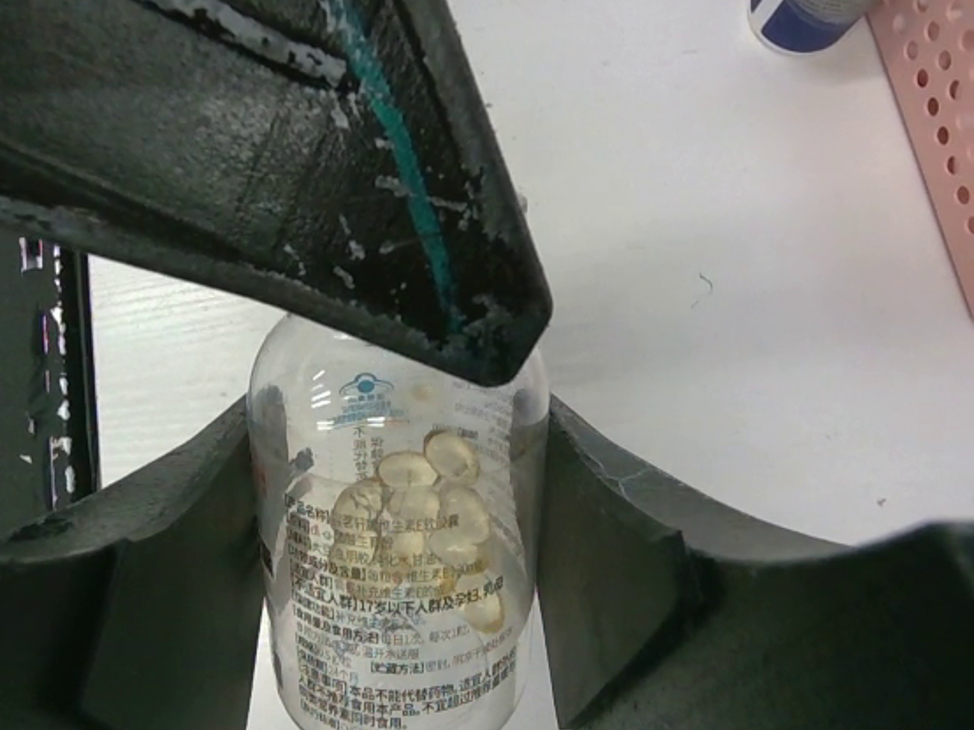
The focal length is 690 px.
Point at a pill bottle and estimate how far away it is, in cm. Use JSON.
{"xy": [398, 468], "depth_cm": 9.7}
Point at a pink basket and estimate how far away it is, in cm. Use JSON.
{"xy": [922, 23], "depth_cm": 31.2}
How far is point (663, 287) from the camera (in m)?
0.332
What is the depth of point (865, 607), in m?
0.043
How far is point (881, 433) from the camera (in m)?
0.315
